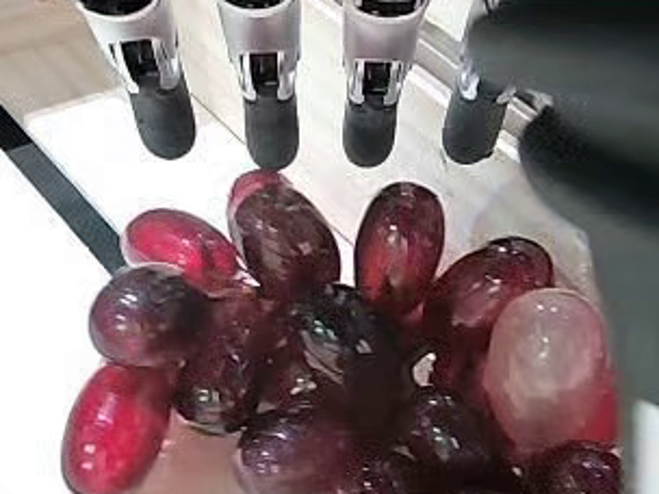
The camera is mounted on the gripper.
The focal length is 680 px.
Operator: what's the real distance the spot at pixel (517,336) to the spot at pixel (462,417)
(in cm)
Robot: 2.0 centimeters
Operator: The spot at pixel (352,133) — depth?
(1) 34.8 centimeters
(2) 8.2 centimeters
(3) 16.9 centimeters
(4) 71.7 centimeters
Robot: 3
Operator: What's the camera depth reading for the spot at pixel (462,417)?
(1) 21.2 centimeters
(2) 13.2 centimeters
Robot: 2
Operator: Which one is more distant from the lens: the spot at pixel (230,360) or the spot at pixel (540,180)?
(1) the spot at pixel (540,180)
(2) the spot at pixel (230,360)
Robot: 2
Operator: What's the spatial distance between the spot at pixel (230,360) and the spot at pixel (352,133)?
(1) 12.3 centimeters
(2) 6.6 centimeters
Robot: 2
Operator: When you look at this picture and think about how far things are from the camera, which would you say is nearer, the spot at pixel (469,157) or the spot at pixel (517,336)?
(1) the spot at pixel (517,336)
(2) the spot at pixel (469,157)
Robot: 1
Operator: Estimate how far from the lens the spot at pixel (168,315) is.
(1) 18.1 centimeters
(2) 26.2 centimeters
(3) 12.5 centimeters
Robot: 3
